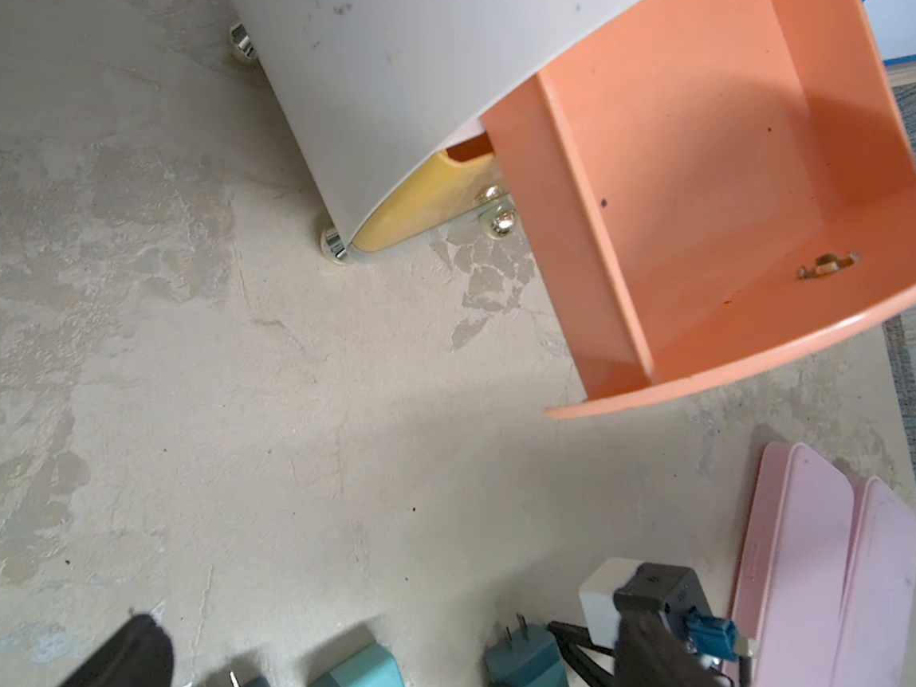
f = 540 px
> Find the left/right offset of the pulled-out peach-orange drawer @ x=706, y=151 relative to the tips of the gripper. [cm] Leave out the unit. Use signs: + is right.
12.2
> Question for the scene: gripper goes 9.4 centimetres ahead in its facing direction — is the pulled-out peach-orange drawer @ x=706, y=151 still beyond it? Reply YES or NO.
YES
